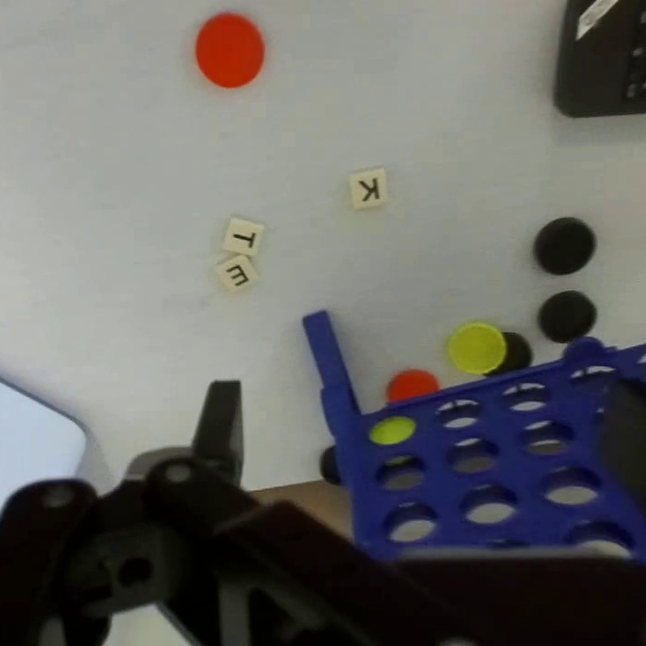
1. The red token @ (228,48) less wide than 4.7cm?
yes
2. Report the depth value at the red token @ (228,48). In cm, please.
Roughly 31.8cm from the viewpoint.
